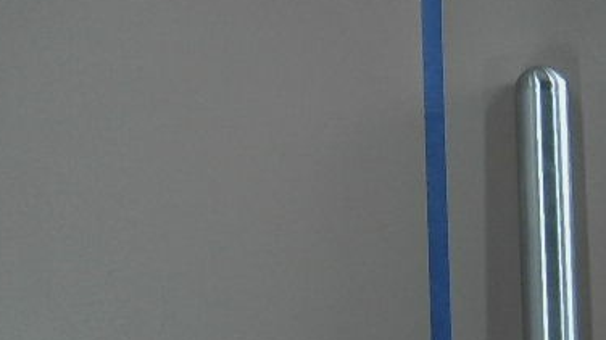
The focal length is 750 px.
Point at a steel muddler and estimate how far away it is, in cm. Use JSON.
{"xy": [546, 271], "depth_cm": 35.1}
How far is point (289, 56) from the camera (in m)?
0.369
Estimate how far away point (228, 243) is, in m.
0.365
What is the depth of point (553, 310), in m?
0.350
